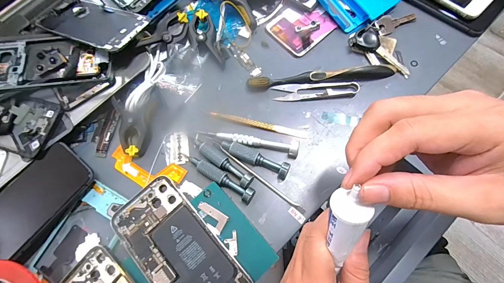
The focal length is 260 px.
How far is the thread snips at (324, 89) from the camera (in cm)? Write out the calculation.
Edge pixels: (270, 89), (359, 86)
Actual size across the view ≈ 11.2 cm
Size in the image = √((359 − 270)² + (89 − 86)²) = 89 px
Depth = focal length × actual size / size in the image = 260 × 11.2 / 89 = 32.7 cm
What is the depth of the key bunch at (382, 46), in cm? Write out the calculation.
Edge pixels: (349, 45), (415, 16)
Actual size across the view ≈ 9.4 cm
Size in the image = √((415 − 349)² + (45 − 16)²) = 72 px
Depth = focal length × actual size / size in the image = 260 × 9.4 / 72 = 33.9 cm
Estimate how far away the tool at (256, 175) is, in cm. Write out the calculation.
Edge pixels: (220, 147), (304, 212)
Actual size across the view ≈ 12.4 cm
Size in the image = √((304 − 220)² + (212 − 147)²) = 106 px
Depth = focal length × actual size / size in the image = 260 × 12.4 / 106 = 30.4 cm
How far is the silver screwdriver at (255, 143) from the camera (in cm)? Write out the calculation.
Edge pixels: (198, 133), (299, 144)
Actual size across the view ≈ 12.1 cm
Size in the image = √((299 − 198)² + (144 − 133)²) = 102 px
Depth = focal length × actual size / size in the image = 260 × 12.1 / 102 = 30.8 cm
